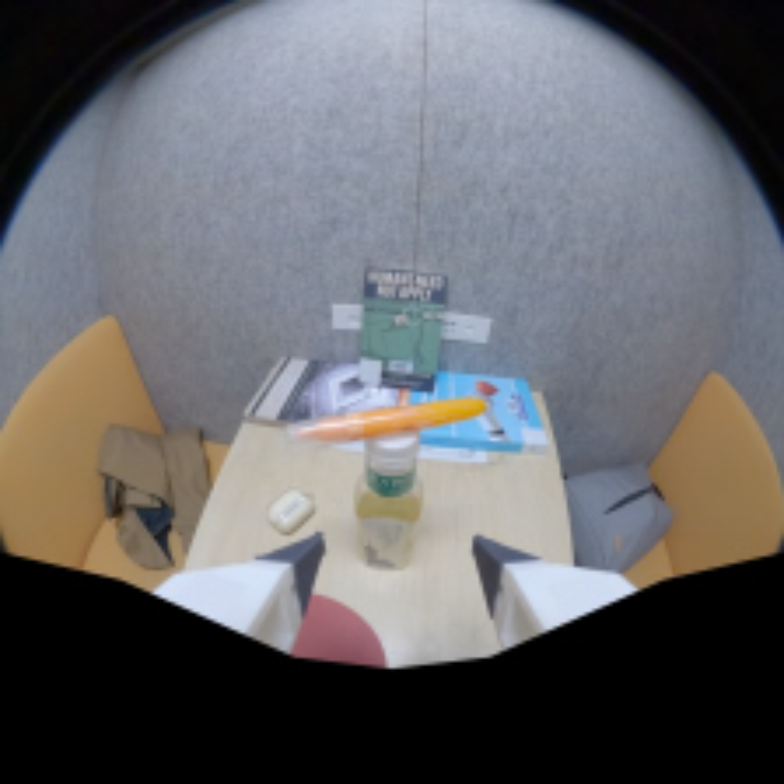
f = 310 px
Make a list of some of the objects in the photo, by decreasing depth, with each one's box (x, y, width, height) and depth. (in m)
- green book: [360, 270, 88, 122]; 0.509 m
- blue book: [410, 371, 140, 81]; 0.495 m
- grey bag: [567, 466, 105, 104]; 0.475 m
- red round mat: [290, 595, 95, 73]; 0.246 m
- clear plastic bottle: [354, 434, 70, 136]; 0.230 m
- orange marker pen: [287, 399, 199, 45]; 0.207 m

